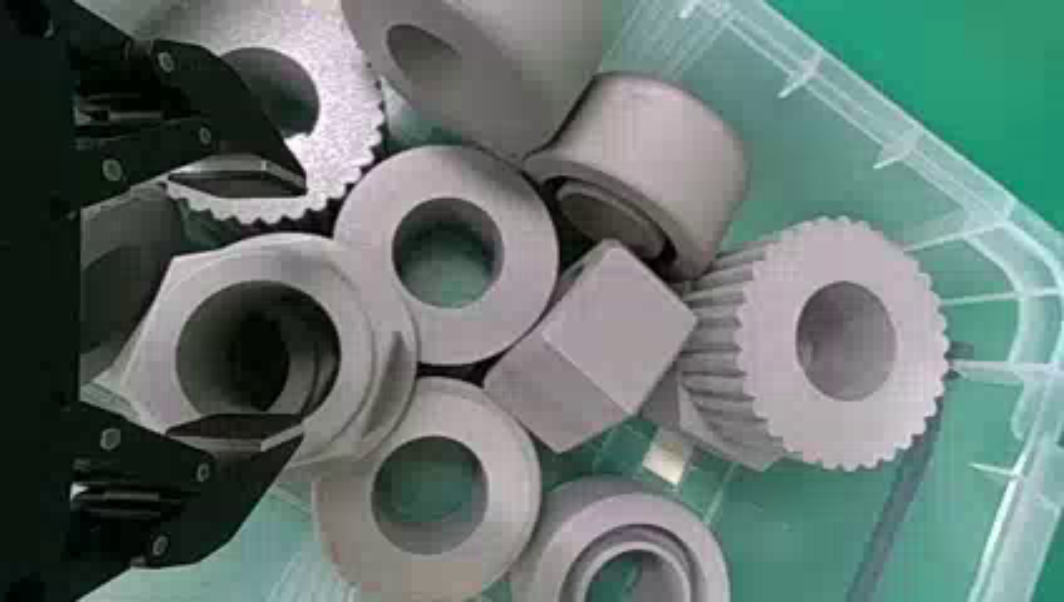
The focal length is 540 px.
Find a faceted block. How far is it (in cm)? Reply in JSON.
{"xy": [628, 322], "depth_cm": 21.7}
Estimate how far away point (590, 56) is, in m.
0.207
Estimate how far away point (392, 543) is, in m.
0.229
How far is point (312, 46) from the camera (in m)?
0.238
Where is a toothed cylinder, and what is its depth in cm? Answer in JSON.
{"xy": [914, 339], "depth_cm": 23.1}
